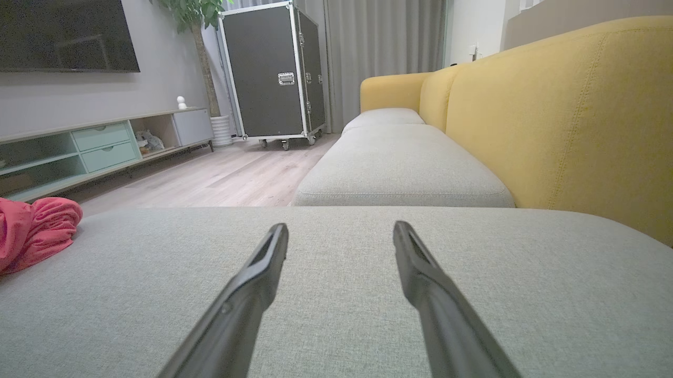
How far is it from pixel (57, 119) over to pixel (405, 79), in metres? 2.911 m
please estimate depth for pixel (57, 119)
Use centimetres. 179.5 cm
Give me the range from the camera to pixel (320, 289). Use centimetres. 27.0 cm
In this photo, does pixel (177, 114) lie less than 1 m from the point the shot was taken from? No
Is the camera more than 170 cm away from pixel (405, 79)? Yes
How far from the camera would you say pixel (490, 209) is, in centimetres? 46.3 cm
